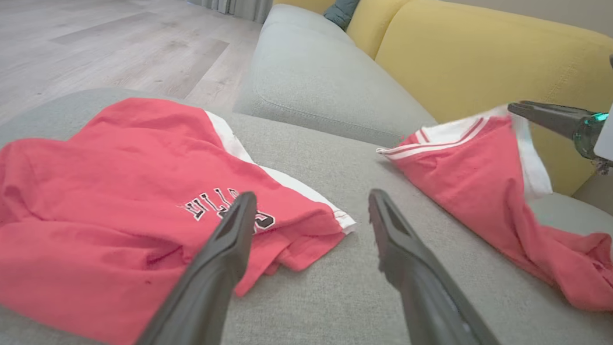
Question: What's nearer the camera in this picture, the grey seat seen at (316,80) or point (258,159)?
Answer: Point (258,159) is in front.

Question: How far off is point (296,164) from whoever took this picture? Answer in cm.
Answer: That's 33.5 centimetres.

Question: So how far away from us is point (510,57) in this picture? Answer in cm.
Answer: The camera is 68.0 centimetres from point (510,57).

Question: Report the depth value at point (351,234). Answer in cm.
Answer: Approximately 26.2 centimetres.

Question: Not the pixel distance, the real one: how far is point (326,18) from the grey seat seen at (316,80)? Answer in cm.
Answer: They're about 181.8 centimetres apart.

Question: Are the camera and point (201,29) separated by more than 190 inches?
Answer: no

